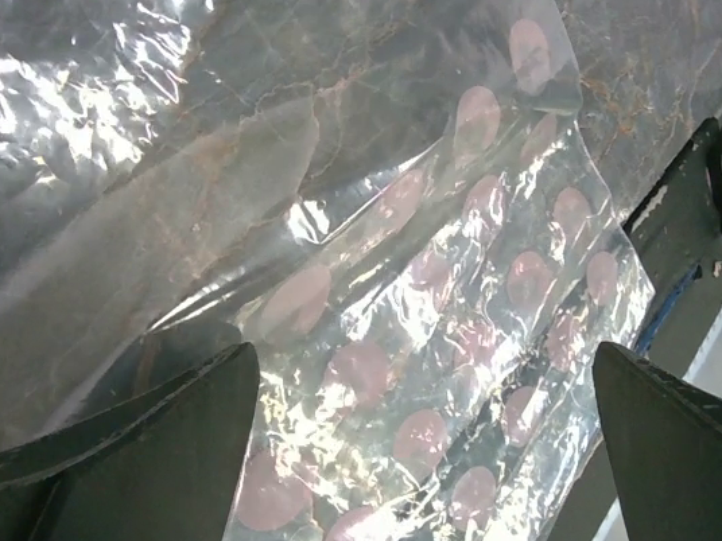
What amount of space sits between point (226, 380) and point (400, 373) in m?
0.080

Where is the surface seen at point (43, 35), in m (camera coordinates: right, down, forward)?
(-0.065, -0.049, 0.130)

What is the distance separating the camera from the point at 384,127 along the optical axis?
18.5 centimetres

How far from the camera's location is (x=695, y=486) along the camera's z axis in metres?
0.085

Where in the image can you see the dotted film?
[431, 242]

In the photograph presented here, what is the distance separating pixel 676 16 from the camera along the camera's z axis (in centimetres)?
29.5

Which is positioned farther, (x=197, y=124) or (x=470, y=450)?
(x=470, y=450)

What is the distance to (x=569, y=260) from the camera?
0.826ft

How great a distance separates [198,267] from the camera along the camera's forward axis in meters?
0.153

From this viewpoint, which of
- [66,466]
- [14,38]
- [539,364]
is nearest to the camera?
[66,466]

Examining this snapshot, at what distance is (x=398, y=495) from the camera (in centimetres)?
20.1

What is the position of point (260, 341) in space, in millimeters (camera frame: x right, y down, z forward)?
(-27, 20, 165)

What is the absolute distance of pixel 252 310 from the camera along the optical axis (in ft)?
0.535

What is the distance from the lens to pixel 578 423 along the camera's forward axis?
265mm

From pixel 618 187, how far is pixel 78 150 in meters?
0.232

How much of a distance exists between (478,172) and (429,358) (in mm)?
71

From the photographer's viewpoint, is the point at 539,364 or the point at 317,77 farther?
the point at 539,364
